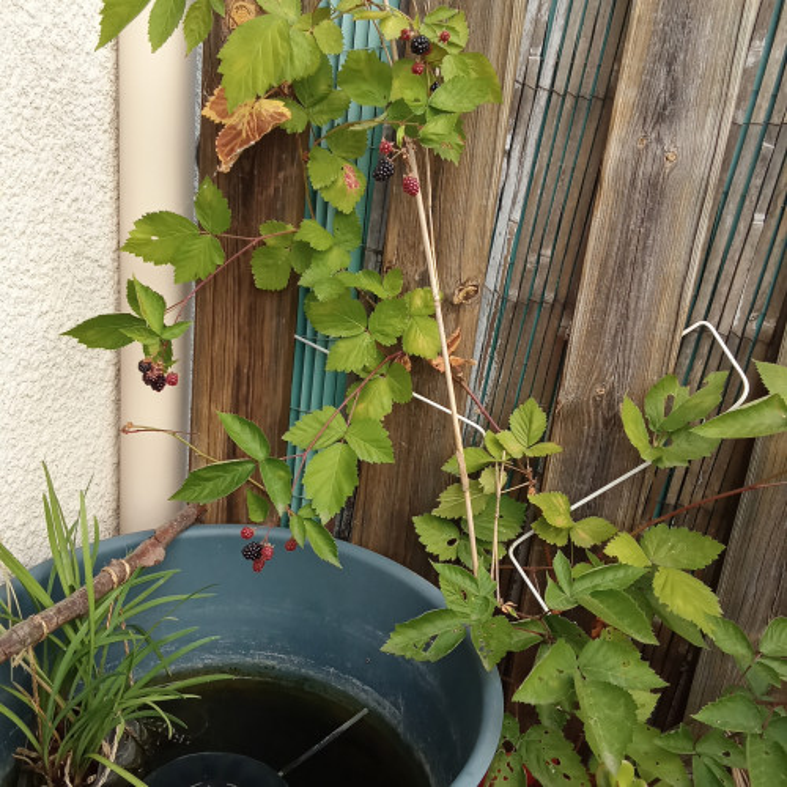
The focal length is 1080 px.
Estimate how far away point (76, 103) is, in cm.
111.8
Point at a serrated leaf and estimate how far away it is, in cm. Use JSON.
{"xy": [265, 57], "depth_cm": 96.6}
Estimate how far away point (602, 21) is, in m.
1.10
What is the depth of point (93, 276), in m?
1.19
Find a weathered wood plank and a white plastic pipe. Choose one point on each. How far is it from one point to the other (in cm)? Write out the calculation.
Weathered wood plank: at (244, 306), depth: about 121.4 cm
White plastic pipe: at (151, 192), depth: about 118.0 cm
Gap across the image: about 15.5 cm
Depth gap = 121.4 - 118.0 = 3.4 cm
Total distance = sqrt(gap across the image^2 + depth gap^2) = sqrt(15.5^2 + 3.4^2) = 15.9 cm
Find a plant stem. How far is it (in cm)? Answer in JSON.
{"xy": [446, 361], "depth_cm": 113.4}
